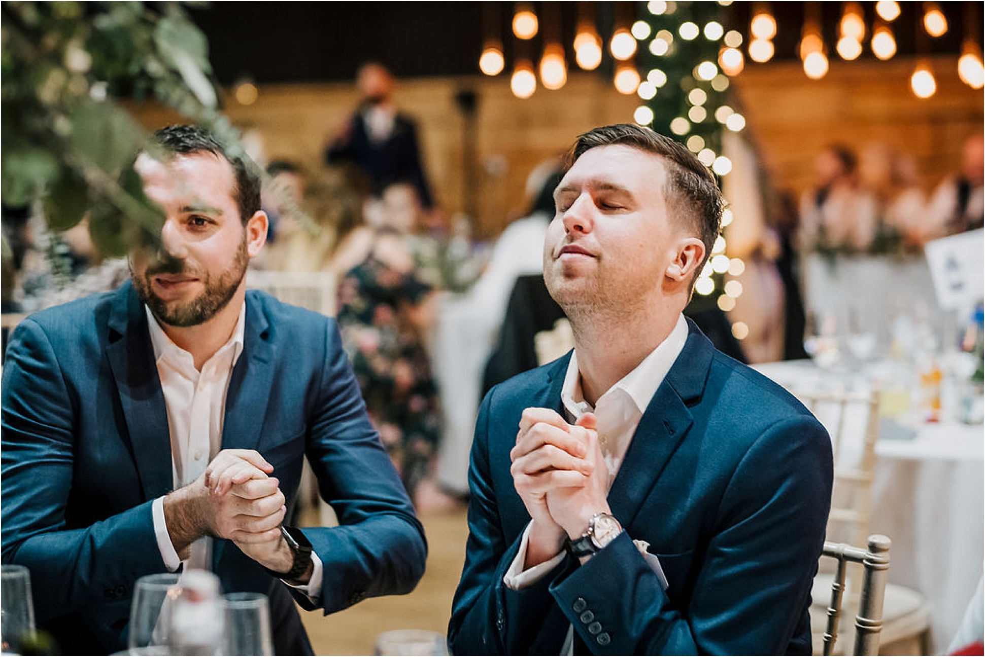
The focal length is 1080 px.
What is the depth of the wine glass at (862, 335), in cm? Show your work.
Edges: (861, 313), (857, 363)
Actual size ≈ 19.8 cm
Apparent size = √((861 − 857)² + (363 − 313)²) = 50 px
Depth = focal length × actual size ÷ apparent size = 1080 × 19.8 ÷ 50 = 427.7 cm
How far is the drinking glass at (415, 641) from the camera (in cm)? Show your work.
Edges: (375, 642), (446, 642)
Actual size ≈ 7.5 cm
Apparent size = 446 − 375 = 71 px
Depth = focal length × actual size ÷ apparent size = 1080 × 7.5 ÷ 71 = 114.1 cm
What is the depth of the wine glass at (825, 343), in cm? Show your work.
Edges: (818, 312), (825, 369)
Actual size ≈ 23.0 cm
Apparent size = √((825 − 818)² + (369 − 312)²) = 57 px
Depth = focal length × actual size ÷ apparent size = 1080 × 23.0 ÷ 57 = 435.8 cm
